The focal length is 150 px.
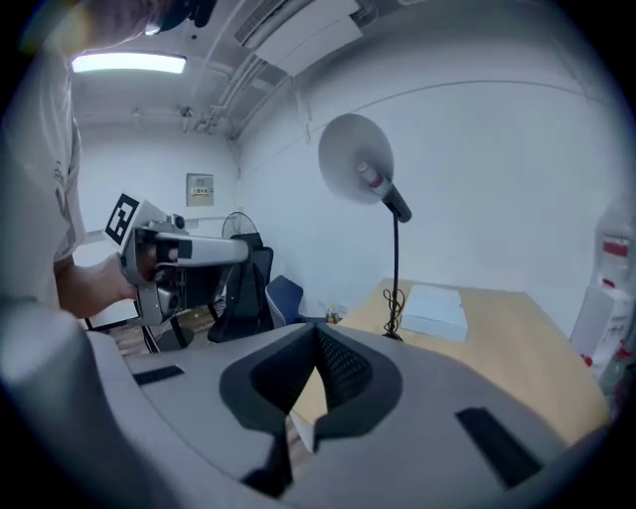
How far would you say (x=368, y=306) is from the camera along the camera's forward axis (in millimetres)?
696

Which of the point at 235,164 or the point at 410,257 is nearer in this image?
the point at 410,257

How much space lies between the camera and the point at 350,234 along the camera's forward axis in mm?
1235

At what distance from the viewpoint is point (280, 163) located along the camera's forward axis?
1.66 meters

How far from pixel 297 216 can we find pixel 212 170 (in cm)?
193.6

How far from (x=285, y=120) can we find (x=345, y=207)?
4.726 ft

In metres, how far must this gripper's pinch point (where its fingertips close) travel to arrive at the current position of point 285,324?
0.74

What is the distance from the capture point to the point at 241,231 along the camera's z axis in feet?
6.35

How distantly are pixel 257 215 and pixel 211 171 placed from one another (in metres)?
1.22

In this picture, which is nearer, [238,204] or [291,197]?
[291,197]

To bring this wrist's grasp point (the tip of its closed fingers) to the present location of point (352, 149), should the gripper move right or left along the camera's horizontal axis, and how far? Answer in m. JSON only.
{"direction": "right", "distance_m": 0.070}

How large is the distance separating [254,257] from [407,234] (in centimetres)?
129.1

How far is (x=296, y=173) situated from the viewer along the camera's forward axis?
1521 mm

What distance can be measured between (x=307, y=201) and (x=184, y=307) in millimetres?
1435

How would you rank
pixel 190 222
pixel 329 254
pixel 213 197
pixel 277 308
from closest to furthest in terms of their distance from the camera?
pixel 277 308 → pixel 329 254 → pixel 190 222 → pixel 213 197

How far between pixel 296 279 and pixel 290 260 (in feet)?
0.78

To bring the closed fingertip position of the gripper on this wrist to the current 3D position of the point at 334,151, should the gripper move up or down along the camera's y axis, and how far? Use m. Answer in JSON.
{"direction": "up", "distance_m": 0.242}

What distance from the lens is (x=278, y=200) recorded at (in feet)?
5.80

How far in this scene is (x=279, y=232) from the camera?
1836 mm

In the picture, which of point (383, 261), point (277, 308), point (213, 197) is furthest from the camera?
point (213, 197)

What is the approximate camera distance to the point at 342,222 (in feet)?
4.16

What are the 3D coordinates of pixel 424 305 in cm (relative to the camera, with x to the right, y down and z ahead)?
(42.6, 22.7, 51.1)

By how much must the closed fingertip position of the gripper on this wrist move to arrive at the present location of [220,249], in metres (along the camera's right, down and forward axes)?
(-0.095, -0.053, 0.032)

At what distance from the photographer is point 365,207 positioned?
1117 mm

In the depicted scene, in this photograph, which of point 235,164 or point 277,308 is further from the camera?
point 235,164

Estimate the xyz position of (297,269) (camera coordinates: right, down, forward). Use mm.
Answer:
(-251, 238, 1717)

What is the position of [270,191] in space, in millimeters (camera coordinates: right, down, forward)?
(-637, -764, 1848)
